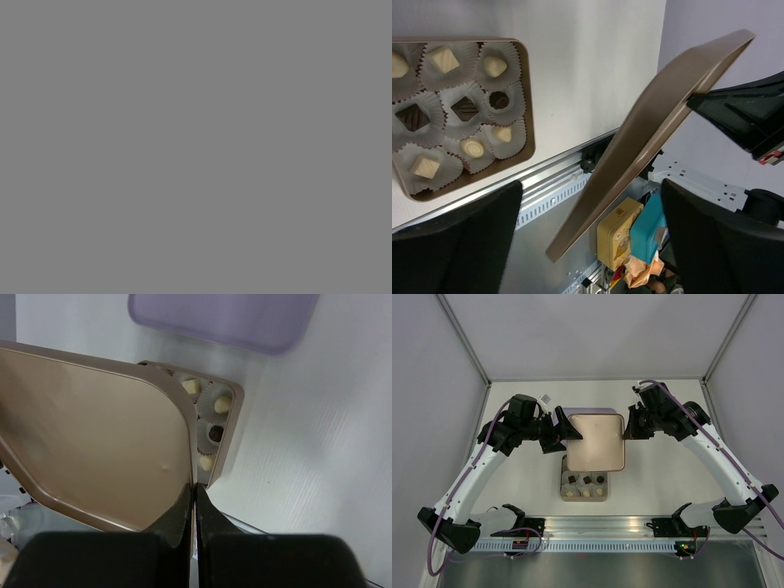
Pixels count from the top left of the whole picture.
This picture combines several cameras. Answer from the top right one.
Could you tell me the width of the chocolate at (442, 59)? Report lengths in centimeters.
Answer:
Width-wise, the chocolate at (442, 59) comes in at 2.6cm.
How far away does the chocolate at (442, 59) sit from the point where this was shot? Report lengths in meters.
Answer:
The chocolate at (442, 59) sits 0.292m from the camera.
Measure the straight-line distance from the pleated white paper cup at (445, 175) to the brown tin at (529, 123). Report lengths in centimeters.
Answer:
The distance from the pleated white paper cup at (445, 175) to the brown tin at (529, 123) is 14.3cm.
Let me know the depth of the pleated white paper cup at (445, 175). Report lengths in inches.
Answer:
From where the picture was taken, the pleated white paper cup at (445, 175) is about 13.3in away.
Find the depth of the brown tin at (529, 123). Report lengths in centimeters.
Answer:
The range from the camera to the brown tin at (529, 123) is 38.8cm.
